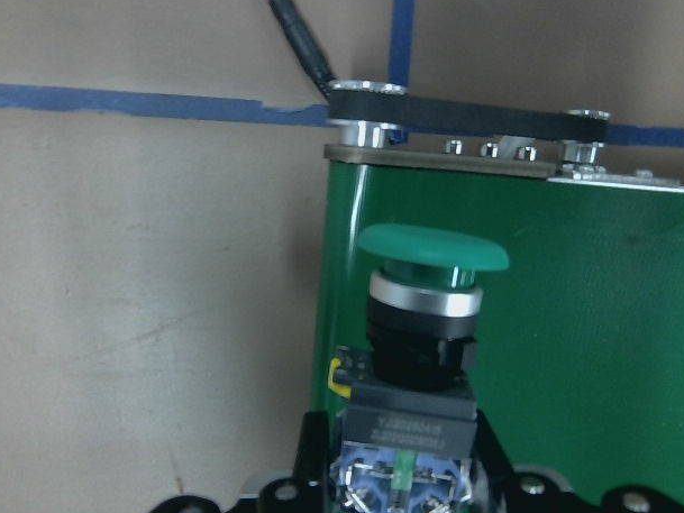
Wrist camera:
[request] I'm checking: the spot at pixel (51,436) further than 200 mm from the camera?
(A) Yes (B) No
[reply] (A)
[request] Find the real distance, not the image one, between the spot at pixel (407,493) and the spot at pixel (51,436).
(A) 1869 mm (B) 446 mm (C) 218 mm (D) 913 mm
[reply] (C)
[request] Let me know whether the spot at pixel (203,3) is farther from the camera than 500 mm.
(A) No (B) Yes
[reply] (A)
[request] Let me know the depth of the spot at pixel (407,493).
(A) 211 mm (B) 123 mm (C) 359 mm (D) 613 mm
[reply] (B)
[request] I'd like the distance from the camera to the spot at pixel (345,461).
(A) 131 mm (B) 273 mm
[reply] (A)
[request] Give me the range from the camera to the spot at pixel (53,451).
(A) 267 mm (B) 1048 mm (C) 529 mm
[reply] (A)
